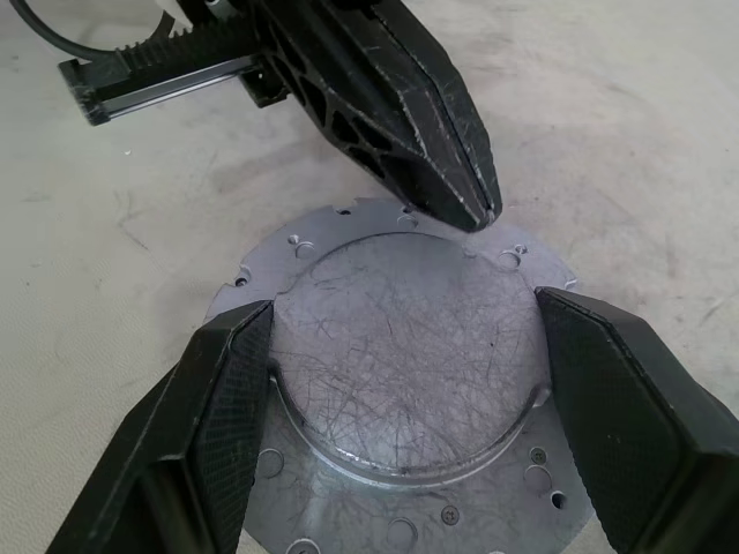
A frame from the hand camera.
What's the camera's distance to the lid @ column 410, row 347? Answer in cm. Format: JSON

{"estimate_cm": 9.8}

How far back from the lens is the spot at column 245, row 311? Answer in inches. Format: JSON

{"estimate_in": 3.7}

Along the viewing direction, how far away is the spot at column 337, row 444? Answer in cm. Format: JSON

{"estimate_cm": 8.7}

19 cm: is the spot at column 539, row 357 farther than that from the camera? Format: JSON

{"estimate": false}

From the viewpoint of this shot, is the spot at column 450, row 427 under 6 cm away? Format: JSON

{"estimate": false}

